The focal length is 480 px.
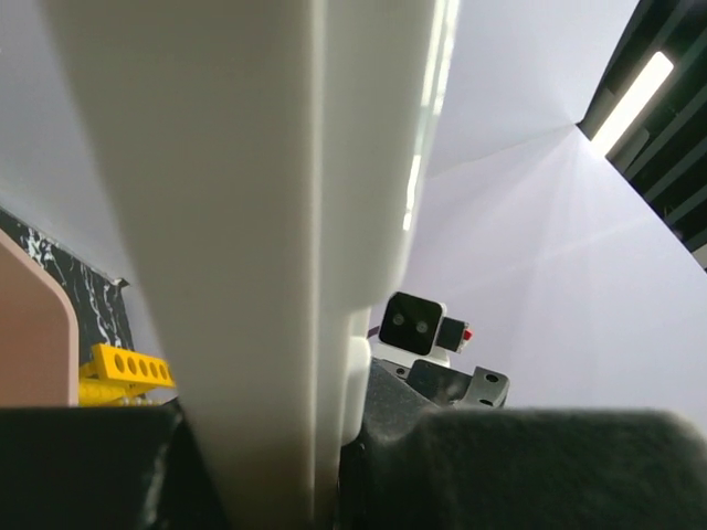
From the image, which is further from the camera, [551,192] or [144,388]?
[551,192]

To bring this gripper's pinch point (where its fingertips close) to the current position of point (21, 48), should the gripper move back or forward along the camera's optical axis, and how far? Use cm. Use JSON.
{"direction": "forward", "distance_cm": 29.3}

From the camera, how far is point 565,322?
2.707 ft

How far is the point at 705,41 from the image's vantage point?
2052 mm

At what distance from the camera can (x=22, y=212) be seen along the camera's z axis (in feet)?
1.975

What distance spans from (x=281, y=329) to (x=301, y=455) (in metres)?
0.020

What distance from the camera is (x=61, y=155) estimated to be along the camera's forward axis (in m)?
0.565

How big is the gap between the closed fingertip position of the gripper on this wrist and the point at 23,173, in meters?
0.583

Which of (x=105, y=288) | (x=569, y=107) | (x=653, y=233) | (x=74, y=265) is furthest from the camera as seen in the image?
(x=569, y=107)

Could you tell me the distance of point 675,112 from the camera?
2291 mm

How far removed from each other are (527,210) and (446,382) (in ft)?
2.232

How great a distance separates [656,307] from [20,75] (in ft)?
3.137

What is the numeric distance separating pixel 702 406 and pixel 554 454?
927 millimetres

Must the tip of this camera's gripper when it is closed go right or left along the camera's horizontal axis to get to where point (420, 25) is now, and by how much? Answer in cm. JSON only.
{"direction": "right", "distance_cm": 2.0}

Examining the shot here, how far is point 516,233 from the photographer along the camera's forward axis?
89.0cm

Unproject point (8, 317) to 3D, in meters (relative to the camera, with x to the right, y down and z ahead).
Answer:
(-0.240, 0.037, 0.311)

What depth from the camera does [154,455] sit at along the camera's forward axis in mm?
37

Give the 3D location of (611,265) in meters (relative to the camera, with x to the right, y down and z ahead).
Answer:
(0.444, 0.001, 0.857)

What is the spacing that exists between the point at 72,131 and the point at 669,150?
8.637 feet

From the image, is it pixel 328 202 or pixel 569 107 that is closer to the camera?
pixel 328 202

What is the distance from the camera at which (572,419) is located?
35mm

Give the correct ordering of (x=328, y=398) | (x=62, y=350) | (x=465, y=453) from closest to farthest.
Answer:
(x=465, y=453), (x=328, y=398), (x=62, y=350)

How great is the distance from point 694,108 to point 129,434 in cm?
272.9

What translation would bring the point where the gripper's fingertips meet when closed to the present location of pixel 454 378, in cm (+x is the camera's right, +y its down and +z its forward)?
(7.6, 5.1, 15.5)

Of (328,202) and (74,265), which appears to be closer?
(328,202)

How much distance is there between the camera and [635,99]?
2.315 metres

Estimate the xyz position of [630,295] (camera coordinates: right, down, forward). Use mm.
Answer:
(464, 51, 835)
